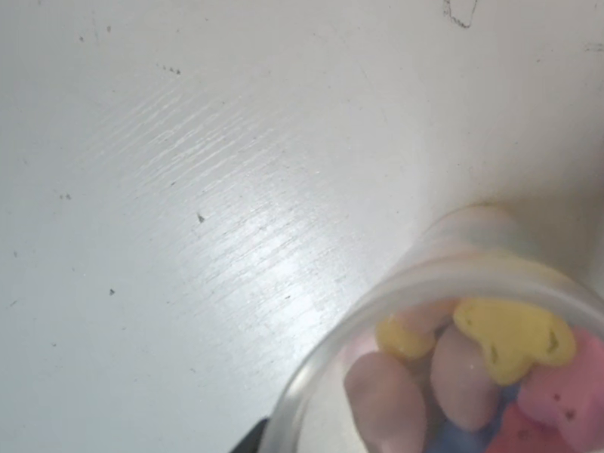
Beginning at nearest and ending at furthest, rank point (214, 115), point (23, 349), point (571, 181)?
point (571, 181), point (214, 115), point (23, 349)

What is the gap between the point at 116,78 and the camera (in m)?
0.22

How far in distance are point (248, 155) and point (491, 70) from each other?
3.82 inches

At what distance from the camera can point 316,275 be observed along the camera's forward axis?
0.20m

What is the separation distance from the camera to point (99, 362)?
0.774 feet

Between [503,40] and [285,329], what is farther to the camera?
[285,329]

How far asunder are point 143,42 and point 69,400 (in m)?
0.13

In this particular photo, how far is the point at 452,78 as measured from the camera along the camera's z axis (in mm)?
176

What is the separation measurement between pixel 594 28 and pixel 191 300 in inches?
7.07

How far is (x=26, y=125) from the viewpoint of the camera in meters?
0.24

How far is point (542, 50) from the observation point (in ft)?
0.54

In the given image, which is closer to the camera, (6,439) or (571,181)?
(571,181)

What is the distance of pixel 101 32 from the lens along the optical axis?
0.22 metres

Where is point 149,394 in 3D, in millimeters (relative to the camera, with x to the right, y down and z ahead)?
(-53, 58, 230)

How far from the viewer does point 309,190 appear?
0.20 m

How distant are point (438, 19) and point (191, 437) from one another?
175 mm

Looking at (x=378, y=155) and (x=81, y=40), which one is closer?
(x=378, y=155)

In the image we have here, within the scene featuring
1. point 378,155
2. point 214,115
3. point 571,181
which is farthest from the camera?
point 214,115

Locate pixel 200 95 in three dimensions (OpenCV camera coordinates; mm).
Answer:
(-36, -48, 212)

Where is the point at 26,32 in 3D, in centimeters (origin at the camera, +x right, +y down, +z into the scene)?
(-10.3, -7.3, 23.5)

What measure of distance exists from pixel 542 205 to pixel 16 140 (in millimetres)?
206

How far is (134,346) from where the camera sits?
23.0 cm

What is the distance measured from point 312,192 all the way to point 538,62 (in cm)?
9.6
